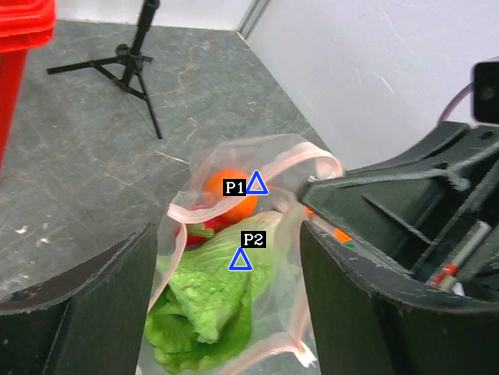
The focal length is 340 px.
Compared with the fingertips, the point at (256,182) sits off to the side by 15 mm to the right.
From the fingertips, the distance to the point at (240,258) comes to 119 mm.
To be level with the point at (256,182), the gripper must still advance 42 mm.
